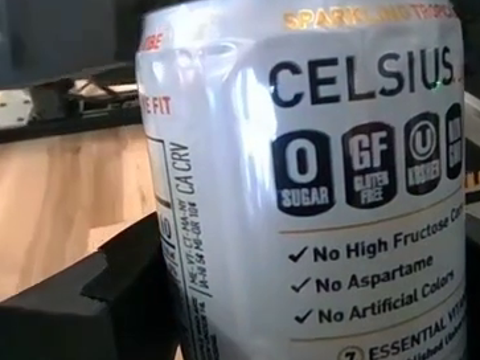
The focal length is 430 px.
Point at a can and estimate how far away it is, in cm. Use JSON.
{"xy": [300, 58], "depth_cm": 5.6}
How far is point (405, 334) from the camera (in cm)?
6.6
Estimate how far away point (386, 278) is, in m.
0.064
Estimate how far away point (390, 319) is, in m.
0.065
